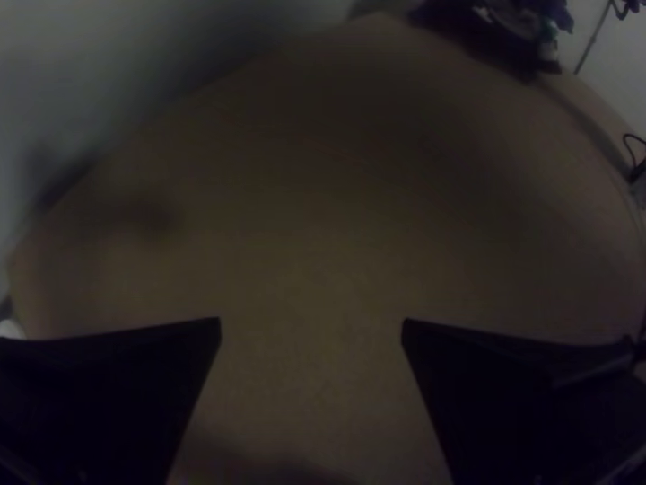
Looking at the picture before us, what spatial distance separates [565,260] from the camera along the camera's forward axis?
0.991 feet

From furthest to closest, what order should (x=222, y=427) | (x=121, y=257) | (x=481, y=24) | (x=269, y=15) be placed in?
(x=269, y=15)
(x=481, y=24)
(x=121, y=257)
(x=222, y=427)

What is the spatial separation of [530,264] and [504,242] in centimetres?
4.3

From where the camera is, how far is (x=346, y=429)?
9.41 inches

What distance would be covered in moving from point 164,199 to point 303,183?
17.4cm

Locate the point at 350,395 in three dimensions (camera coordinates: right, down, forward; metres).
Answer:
(0.026, 0.137, 0.253)

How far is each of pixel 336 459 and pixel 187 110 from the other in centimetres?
49.7

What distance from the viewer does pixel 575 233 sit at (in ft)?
1.04

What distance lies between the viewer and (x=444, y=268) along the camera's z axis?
0.995 feet

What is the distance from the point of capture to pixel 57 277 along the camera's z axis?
0.30m

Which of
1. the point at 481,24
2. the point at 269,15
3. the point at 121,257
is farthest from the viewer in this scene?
the point at 269,15

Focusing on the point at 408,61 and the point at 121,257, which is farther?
the point at 408,61

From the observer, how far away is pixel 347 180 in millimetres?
350

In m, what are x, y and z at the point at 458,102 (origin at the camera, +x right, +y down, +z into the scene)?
(0.213, -0.217, 0.415)

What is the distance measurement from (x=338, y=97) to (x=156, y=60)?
350mm

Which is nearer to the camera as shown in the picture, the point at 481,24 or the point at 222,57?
the point at 481,24

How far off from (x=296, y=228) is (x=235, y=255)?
0.229 feet

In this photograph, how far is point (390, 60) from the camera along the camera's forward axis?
1.519 feet

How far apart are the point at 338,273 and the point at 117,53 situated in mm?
513

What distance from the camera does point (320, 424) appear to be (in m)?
0.24

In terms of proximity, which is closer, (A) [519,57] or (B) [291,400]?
(B) [291,400]

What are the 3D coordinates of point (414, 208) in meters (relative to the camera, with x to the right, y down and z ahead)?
(0.102, -0.038, 0.333)

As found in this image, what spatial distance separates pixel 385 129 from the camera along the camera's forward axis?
1.264 feet
